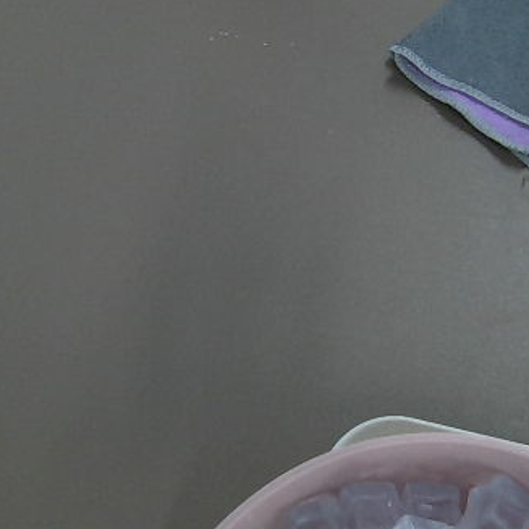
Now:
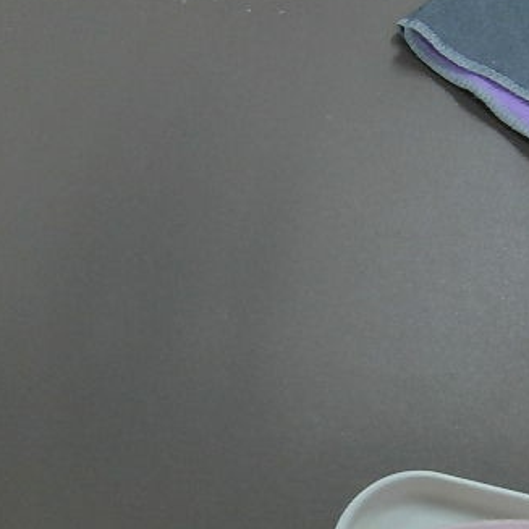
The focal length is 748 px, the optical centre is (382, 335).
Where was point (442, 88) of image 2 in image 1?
[427, 103]
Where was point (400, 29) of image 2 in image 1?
[392, 54]
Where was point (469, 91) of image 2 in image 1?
[450, 105]
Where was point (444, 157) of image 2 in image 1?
[427, 162]
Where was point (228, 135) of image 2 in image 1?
[247, 149]
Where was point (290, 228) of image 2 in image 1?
[297, 225]
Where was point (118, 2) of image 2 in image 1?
[158, 41]
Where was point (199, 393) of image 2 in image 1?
[222, 358]
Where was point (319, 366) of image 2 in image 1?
[319, 336]
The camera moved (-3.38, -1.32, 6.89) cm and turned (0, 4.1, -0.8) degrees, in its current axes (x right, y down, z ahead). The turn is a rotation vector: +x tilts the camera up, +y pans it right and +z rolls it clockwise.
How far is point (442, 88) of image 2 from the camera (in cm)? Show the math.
In image 1: (427, 103)
Lens distortion: small
Without the rotation = (427, 103) rotated by (0, -4.1, 0.8) degrees = (377, 104)
Shift in x = 377 - 442 = -65 px
Pixels from centre = 377 - 382 = -5 px
Depth = (focal length * move right - pixels from centre * move ahead) / shift = (748 * (-3.38) - (-5) * 6.89) / (-65) = (-2528.24 - (-34.45)) / (-65) = -2493.79 / (-65) = 38.4 cm
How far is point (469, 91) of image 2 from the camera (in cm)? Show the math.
In image 1: (450, 105)
Lens distortion: small
Without the rotation = (450, 105) rotated by (0, -4.1, 0.8) degrees = (399, 107)
Shift in x = 399 - 469 = -70 px
Pixels from centre = 399 - 382 = 17 px
Depth = (focal length * move right - pixels from centre * move ahead) / shift = (748 * (-3.38) - 17 * 6.89) / (-70) = (-2528.24 - 117.13) / (-70) = -2645.37 / (-70) = 37.8 cm
